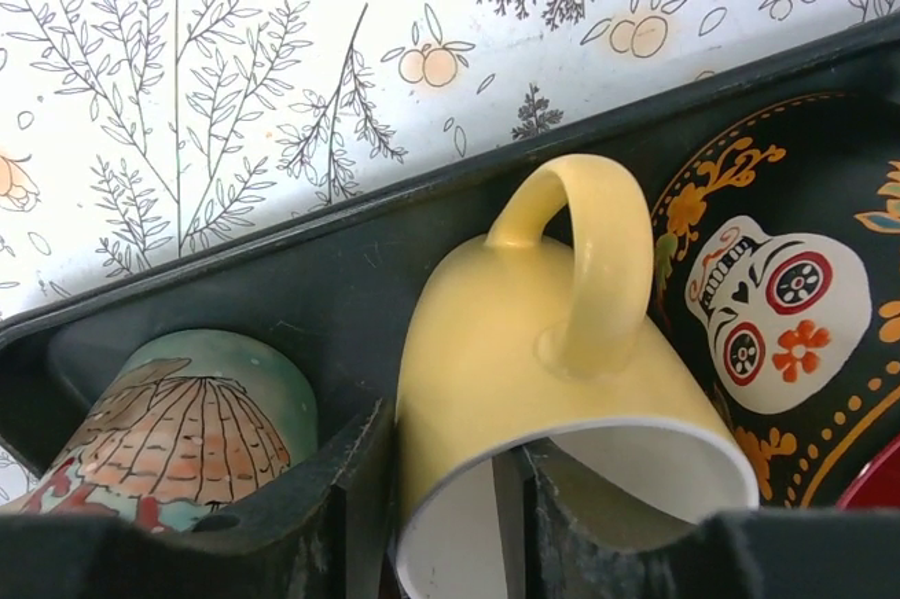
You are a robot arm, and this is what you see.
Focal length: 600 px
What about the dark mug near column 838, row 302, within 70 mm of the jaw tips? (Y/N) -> N
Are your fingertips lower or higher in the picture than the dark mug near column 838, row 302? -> lower
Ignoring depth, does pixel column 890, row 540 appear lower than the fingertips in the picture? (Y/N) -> Y
